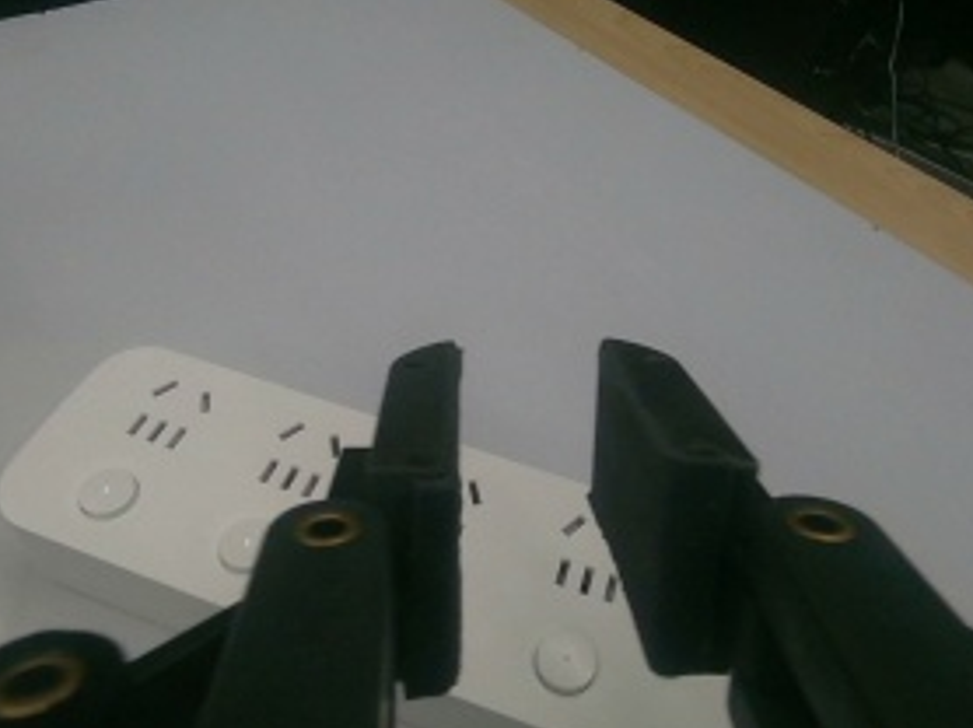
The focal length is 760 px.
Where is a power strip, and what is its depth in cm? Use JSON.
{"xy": [183, 449], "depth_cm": 21.3}
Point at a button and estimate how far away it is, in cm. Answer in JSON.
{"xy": [565, 649], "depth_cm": 18.0}
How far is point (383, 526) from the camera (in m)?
0.071
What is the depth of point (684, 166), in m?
0.374
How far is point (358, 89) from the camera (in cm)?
40.7
